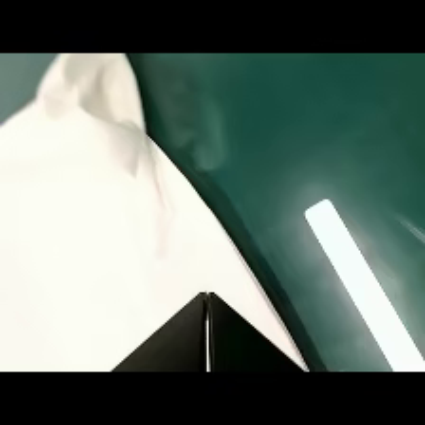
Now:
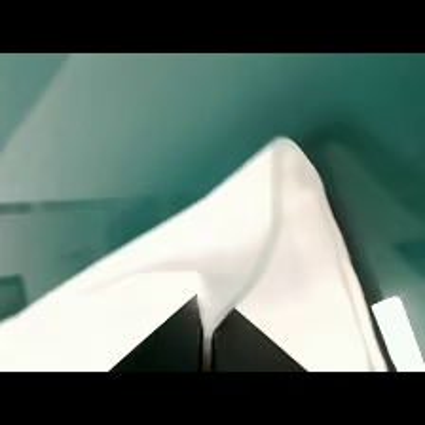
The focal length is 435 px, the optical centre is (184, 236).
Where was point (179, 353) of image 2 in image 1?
on the gripper
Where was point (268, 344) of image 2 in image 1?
on the gripper
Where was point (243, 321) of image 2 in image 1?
on the gripper
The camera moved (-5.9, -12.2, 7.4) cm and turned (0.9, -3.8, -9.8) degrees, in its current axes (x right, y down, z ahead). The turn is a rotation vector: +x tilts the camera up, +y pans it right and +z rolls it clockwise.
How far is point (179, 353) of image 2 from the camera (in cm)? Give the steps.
Match in image 1: it moves with the camera, so can't triangulate
Depth by eye ≈ 11.3 cm
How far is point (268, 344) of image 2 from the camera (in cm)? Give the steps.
Match in image 1: it moves with the camera, so can't triangulate
Depth by eye ≈ 11.8 cm
